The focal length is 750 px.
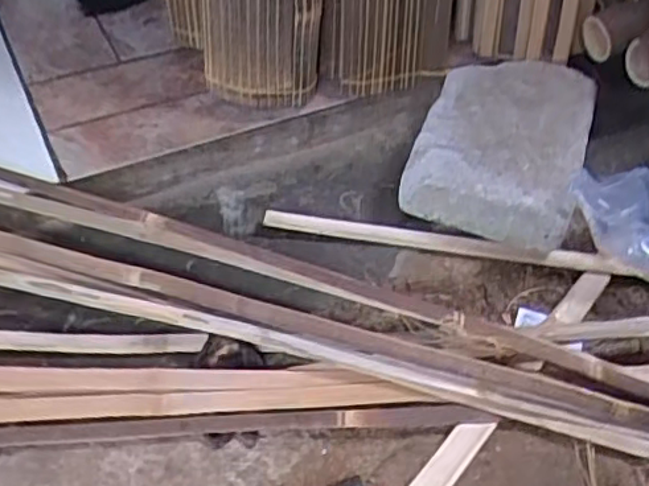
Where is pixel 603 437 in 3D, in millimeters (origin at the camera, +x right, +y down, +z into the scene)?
(267, 186, 702)

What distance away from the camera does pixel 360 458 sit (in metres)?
0.71

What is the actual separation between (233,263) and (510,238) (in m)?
0.33

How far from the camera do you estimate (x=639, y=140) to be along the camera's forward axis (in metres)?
1.04

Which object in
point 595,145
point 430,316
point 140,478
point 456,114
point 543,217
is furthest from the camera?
point 595,145

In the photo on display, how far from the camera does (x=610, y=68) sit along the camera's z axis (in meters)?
0.98

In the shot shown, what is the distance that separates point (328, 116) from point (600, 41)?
0.40 metres

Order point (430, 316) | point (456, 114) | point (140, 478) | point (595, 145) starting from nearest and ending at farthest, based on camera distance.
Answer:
point (140, 478)
point (430, 316)
point (456, 114)
point (595, 145)

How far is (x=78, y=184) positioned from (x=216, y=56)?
22.1cm

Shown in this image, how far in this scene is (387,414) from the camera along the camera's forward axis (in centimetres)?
71.9

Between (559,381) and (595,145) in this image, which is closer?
(559,381)

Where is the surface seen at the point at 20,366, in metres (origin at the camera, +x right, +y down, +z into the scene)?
(-0.292, 0.119, 0.730)

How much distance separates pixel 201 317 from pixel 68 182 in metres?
0.24

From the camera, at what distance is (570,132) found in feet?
2.98

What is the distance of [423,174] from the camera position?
85.6 centimetres

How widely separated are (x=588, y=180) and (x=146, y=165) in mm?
513

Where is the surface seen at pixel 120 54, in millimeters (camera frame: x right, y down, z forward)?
(-282, -261, 1047)

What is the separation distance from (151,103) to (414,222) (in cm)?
36.6

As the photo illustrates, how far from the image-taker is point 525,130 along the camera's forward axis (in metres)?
0.91

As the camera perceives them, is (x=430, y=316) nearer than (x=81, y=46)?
Yes

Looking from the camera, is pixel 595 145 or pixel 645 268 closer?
pixel 645 268

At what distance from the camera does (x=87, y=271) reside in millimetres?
771

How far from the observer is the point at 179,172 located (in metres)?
0.92
